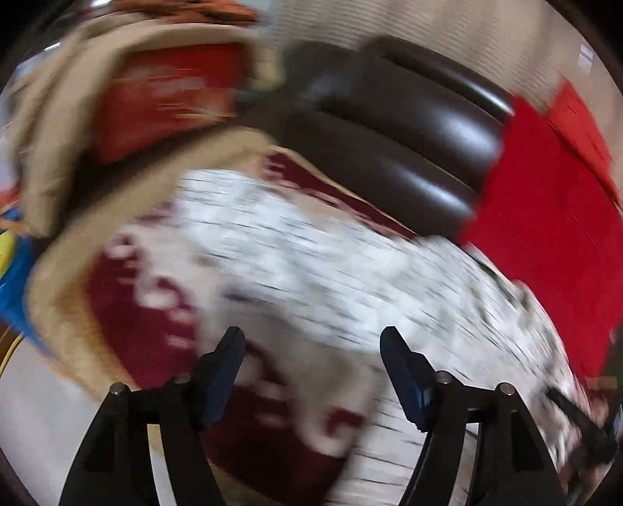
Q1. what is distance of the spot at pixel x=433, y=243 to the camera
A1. 0.340 m.

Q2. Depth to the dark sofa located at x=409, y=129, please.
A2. 0.479 m.

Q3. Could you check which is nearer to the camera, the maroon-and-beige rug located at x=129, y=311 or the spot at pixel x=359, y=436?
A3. The spot at pixel x=359, y=436.

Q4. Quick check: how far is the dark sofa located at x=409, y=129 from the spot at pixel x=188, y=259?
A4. 0.554 m.

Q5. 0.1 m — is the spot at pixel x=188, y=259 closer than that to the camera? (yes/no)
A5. No.

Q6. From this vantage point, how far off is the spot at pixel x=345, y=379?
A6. 0.207 m.

